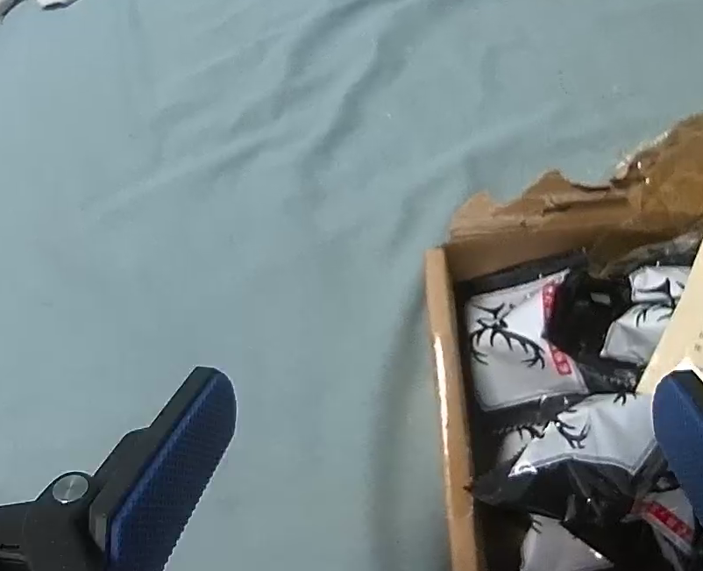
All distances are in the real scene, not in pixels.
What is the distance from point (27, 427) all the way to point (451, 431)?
0.276 meters

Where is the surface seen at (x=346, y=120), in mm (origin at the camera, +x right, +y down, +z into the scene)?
(-4, -96, 309)

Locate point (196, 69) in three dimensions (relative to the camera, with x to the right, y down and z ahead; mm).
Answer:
(-118, -152, 364)

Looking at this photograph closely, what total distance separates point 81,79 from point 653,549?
501 mm

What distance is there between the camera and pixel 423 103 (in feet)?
0.987

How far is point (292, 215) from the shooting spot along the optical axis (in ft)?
0.965

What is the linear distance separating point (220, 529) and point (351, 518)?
0.068 metres

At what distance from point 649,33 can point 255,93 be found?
26.1 cm

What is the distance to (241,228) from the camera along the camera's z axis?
0.985ft

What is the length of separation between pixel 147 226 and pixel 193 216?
3.4cm

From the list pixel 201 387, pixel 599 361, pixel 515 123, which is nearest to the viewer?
pixel 201 387

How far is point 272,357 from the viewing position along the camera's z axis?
26.8cm

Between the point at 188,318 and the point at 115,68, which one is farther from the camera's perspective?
the point at 115,68

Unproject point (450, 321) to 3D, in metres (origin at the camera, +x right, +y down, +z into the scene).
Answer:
(0.032, 0.012, 0.174)

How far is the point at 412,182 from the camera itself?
28.2 centimetres

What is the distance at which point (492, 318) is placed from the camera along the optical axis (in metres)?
0.190

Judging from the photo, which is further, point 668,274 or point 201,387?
point 668,274

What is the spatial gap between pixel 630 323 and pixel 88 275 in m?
0.306

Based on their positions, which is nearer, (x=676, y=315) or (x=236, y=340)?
(x=676, y=315)

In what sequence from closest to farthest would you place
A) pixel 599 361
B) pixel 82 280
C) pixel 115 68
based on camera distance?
pixel 599 361, pixel 82 280, pixel 115 68

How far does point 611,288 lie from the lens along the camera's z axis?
7.31 inches

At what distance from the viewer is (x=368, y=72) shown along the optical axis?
31.8 cm

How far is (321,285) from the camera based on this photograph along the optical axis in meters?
0.274
